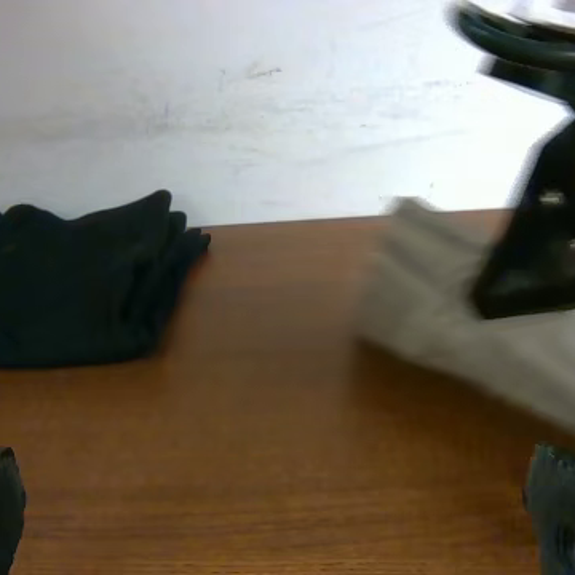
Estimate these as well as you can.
Please say distance from gripper finger tip until the black garment near (47, 294). Report lengths in inches. Roughly is fine.
16 inches

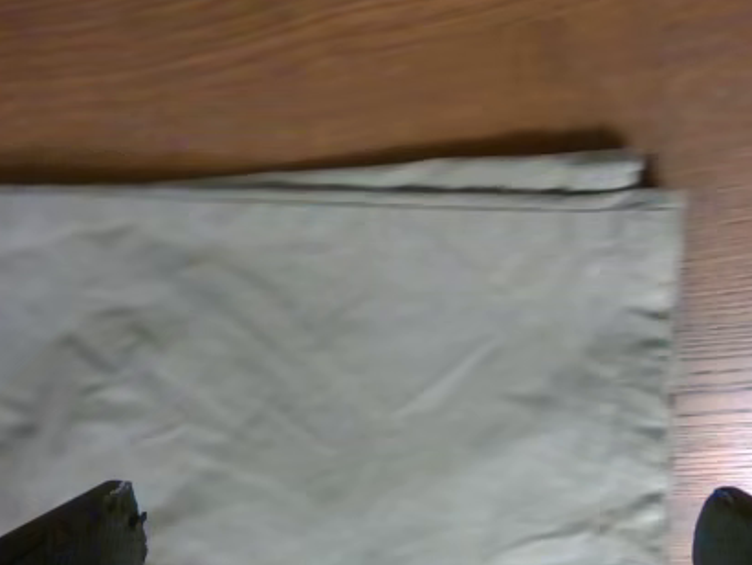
Please say distance from gripper finger tip until the white cloth near (347, 354). Report lengths in inches. Roughly is fine.
7 inches

